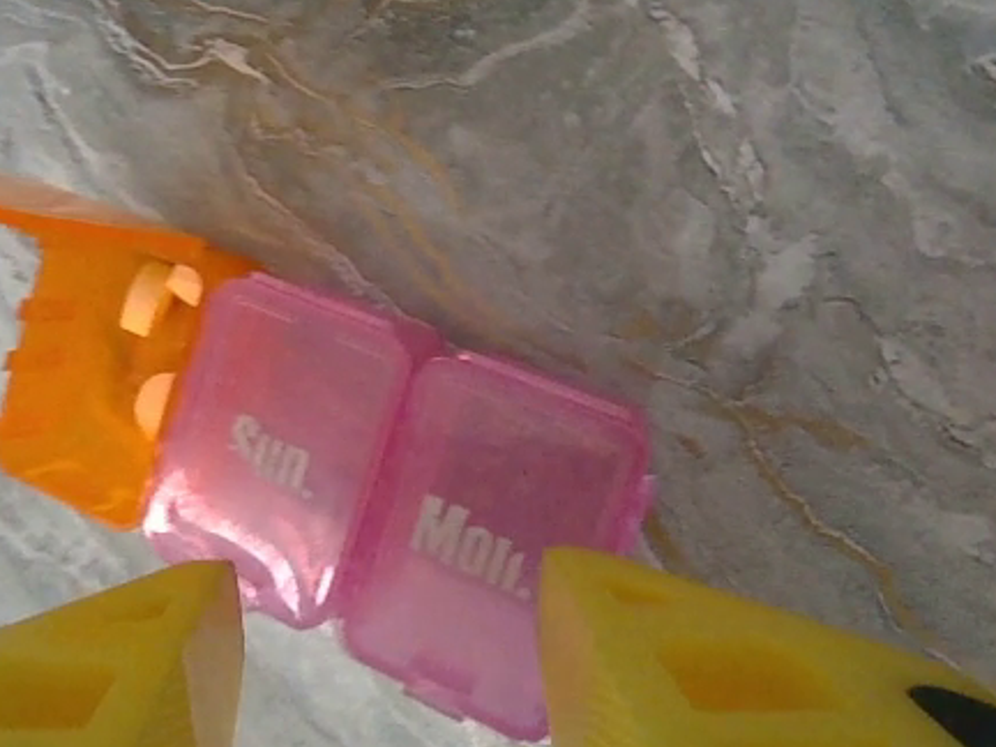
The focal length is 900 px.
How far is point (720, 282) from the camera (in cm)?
11.6
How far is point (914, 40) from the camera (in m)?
0.11
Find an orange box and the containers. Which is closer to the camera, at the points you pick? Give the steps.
Orange box: at (79, 372), depth ~ 13.2 cm
Containers: at (400, 466), depth ~ 10.8 cm
Compare the depths: 10.8 < 13.2
Closer: containers
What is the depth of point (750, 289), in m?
0.11
